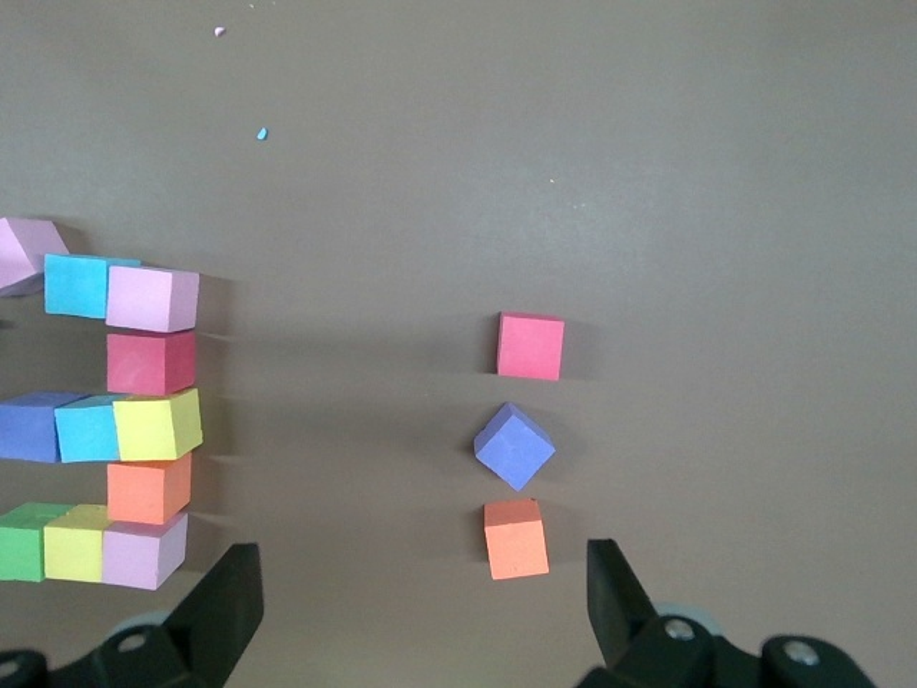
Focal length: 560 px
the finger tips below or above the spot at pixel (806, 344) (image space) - Below.
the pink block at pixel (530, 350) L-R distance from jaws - 0.081 metres right.
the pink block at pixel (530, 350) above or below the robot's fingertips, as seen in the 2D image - Above.
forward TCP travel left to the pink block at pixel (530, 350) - 0.380 metres.
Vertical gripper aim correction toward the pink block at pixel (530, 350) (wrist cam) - Up.
